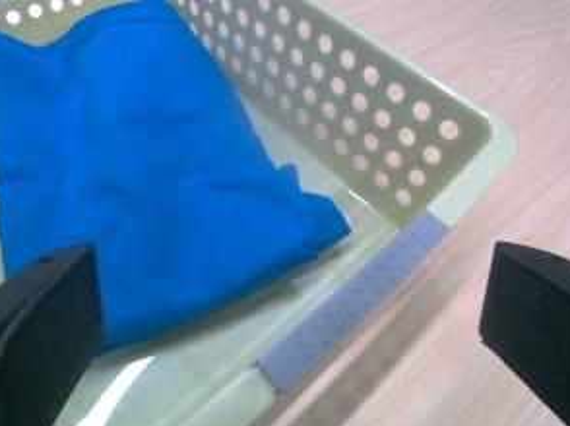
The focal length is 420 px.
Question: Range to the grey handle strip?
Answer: Looks like 119 millimeters.

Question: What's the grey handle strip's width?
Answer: 10 millimeters wide.

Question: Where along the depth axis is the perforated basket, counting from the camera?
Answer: Close to 205 millimeters.

